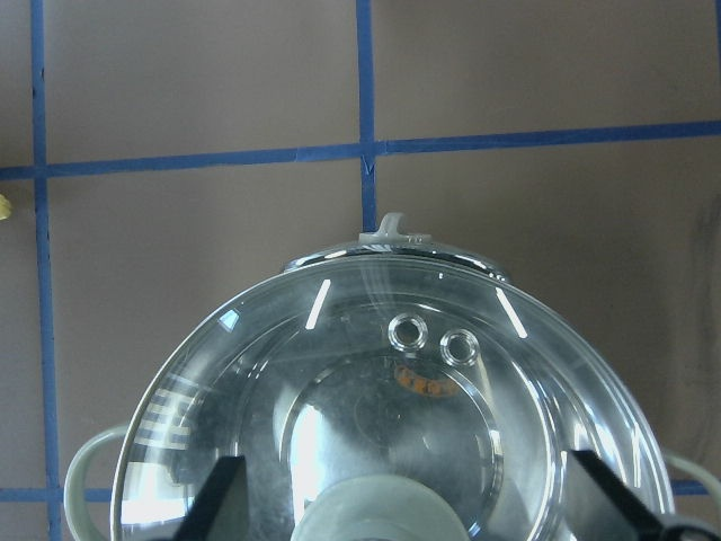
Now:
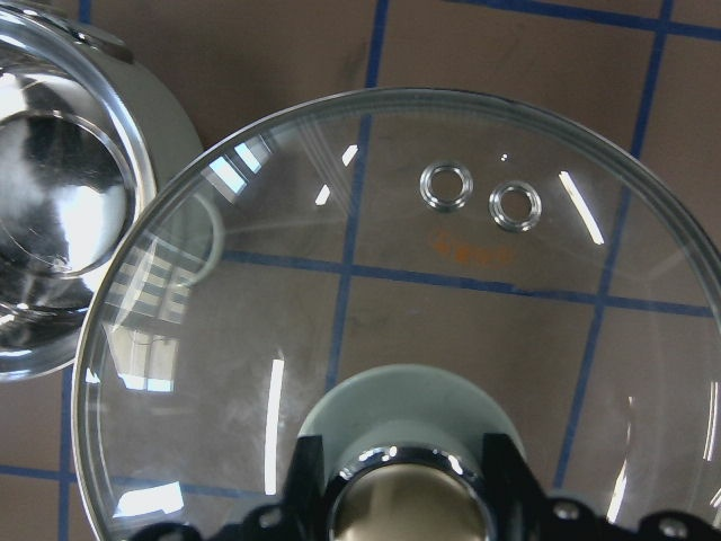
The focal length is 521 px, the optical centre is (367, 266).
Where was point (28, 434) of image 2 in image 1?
out of view
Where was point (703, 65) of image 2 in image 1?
out of view
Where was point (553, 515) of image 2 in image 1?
on the gripper
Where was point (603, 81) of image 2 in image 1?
out of view
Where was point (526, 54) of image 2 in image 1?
out of view
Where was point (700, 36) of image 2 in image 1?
out of view
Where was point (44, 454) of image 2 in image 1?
out of view
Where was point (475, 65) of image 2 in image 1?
out of view
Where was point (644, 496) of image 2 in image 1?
out of view
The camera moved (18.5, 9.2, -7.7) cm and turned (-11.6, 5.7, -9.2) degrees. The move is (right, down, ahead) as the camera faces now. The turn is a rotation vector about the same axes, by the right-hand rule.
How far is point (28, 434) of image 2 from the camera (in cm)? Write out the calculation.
In image 1: out of view, so can't triangulate
Depth by eye ≈ 49.2 cm
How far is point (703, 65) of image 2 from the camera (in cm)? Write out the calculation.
In image 1: out of view, so can't triangulate
Depth by eye ≈ 43.4 cm
